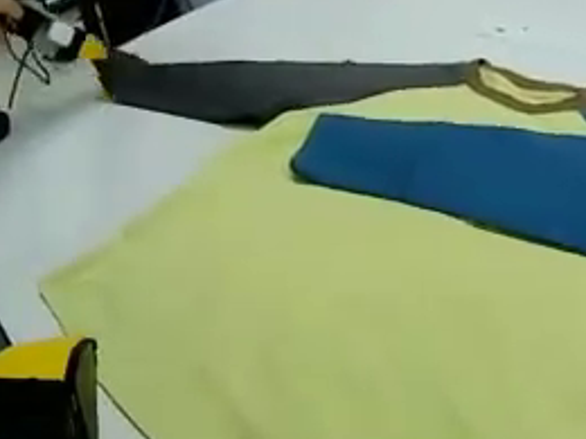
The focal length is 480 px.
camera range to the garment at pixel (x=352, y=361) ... 241 millimeters
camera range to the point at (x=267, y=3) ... 696 millimeters
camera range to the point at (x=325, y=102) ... 425 millimeters
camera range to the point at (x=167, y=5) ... 2288 millimeters
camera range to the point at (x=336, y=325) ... 260 millimeters
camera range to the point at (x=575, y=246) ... 259 millimeters
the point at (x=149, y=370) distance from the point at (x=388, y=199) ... 193 millimeters
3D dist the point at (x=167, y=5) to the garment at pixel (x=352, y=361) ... 2472 millimeters
